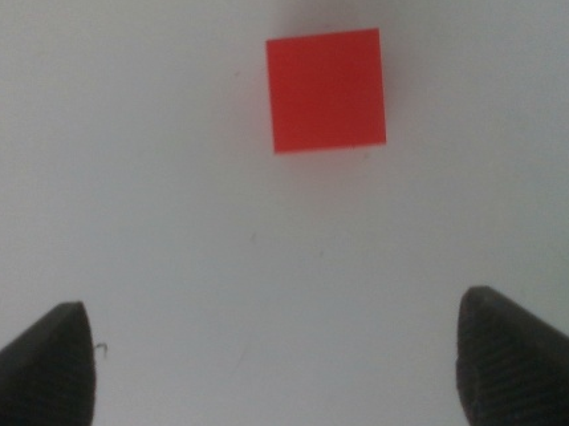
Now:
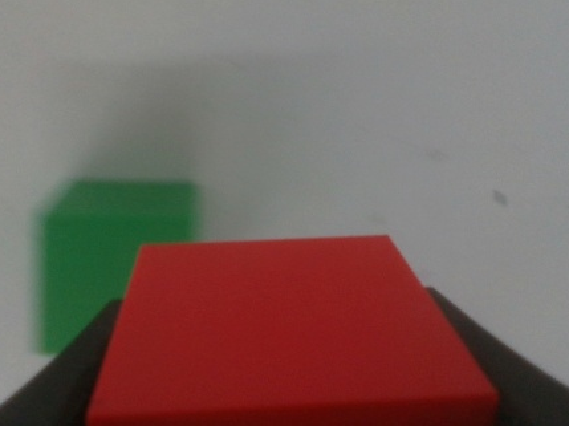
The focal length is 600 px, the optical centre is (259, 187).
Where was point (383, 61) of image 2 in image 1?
out of view
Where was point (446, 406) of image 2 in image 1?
on the gripper
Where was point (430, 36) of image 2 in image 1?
out of view
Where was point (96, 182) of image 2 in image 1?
out of view
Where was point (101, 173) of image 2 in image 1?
out of view
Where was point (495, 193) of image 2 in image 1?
out of view
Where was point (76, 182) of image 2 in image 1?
out of view
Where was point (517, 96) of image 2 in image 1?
out of view
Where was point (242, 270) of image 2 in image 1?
on the gripper
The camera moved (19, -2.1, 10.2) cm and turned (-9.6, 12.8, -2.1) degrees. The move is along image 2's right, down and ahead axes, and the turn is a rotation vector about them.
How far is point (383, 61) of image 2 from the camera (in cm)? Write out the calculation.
In image 1: out of view, so can't triangulate
Estimated depth ≈ 23.7 cm
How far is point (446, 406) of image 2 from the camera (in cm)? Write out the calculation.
In image 1: it moves with the camera, so can't triangulate
Estimated depth ≈ 8.2 cm
